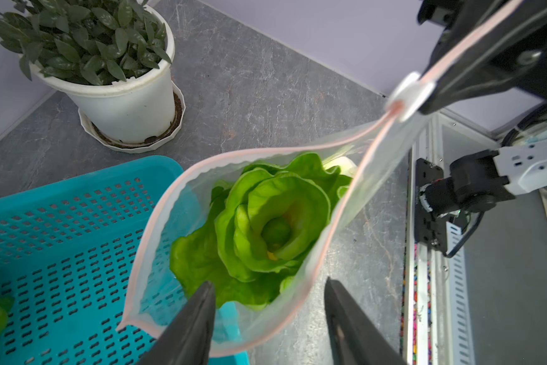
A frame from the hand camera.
Q: Approach-axis distance from fingertips to the round white plastic pot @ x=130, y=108, please.
A: 23.6 centimetres.
Q: Looking at this frame, should the TCP go left to align with the teal basket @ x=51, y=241?
A: Yes.
Q: What lateral and vertical jog brings the TCP onto the line toward the round white plastic pot?
A: Left 18.7 centimetres, up 3.1 centimetres.
Q: What's the forward offset of the teal basket from the fingertips along the tool axis?
A: 14.1 centimetres.
